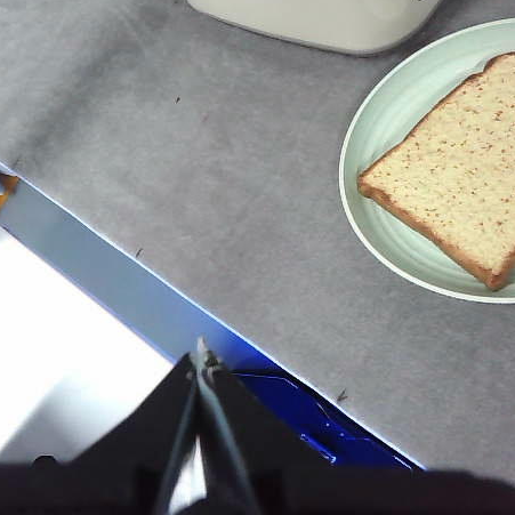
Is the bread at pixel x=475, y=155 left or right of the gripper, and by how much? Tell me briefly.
Looks like 17.9 cm to the right.
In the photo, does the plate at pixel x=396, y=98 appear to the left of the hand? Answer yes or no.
No
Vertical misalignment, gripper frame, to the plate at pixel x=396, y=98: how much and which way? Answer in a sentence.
Jog 5.0 cm up.
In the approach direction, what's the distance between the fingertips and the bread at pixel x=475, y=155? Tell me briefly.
Roughly 22.3 cm.
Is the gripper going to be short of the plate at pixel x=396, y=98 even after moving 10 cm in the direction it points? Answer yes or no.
Yes
